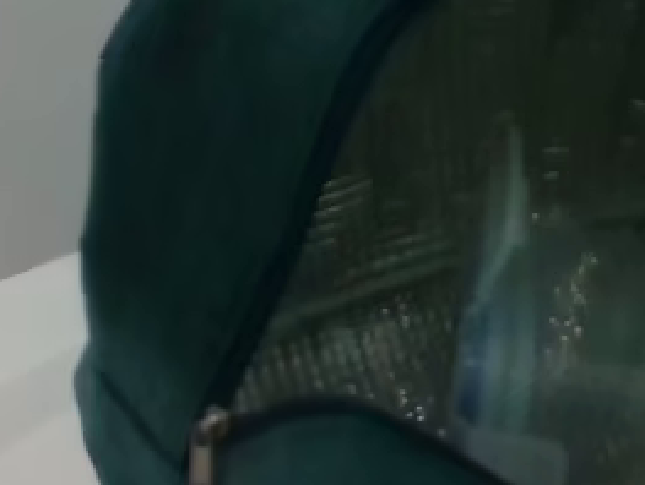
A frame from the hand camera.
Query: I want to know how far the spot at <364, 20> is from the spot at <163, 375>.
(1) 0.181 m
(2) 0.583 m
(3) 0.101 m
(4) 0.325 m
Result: 3
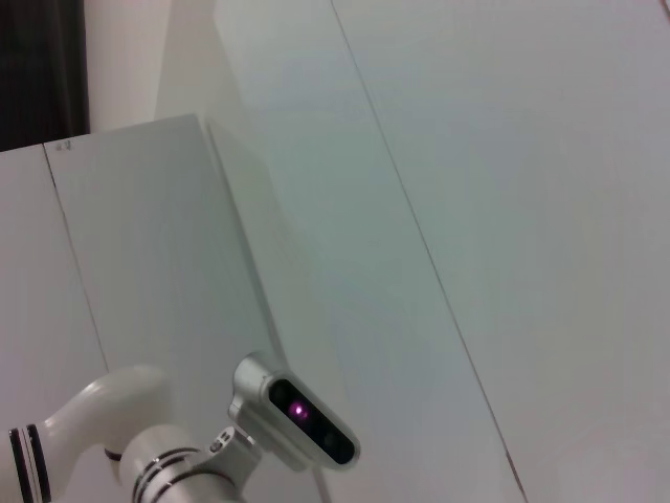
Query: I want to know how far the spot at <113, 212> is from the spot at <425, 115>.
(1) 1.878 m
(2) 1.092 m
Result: 2
